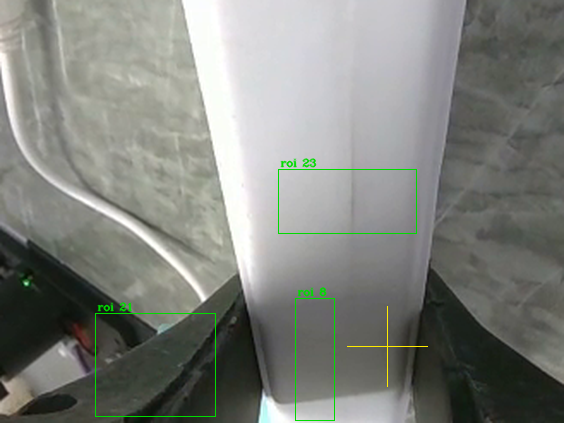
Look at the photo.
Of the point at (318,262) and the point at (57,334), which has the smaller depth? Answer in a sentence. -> The point at (318,262) sits closer.
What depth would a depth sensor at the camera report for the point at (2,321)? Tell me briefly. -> Around 0.497 m.
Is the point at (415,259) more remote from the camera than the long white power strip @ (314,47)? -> yes
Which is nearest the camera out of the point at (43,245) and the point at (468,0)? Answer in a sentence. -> It looks like the point at (468,0) is nearer.
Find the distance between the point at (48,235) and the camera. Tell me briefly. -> 0.488 m from the camera.
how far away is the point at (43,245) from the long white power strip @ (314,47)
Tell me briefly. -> Just about 0.471 m.
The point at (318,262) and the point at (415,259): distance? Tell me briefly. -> About 0.015 m, straight-line.
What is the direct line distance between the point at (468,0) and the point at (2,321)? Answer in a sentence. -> They're about 0.436 m apart.
